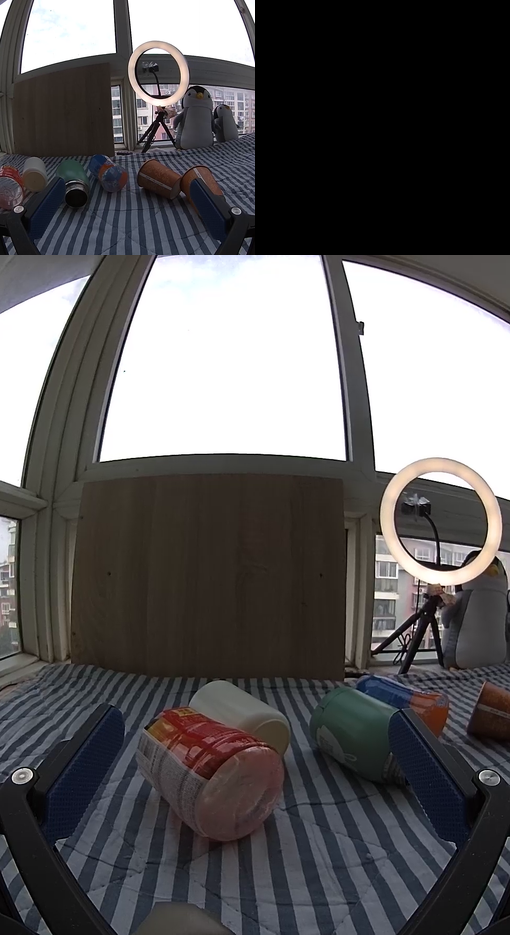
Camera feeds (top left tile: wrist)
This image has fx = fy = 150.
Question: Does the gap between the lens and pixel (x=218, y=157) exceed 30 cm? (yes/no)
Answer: Yes

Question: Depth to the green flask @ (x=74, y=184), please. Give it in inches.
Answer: 9.8 in or so.

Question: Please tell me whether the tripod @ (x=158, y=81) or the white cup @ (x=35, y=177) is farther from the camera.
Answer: The tripod is farther.

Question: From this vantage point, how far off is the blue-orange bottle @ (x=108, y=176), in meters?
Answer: The camera is 0.303 m from the blue-orange bottle @ (x=108, y=176).

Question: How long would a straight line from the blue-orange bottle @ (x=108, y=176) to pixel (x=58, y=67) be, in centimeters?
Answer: 59.3 cm or so.

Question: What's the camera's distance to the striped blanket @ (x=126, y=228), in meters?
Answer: I'd say 0.197 m.

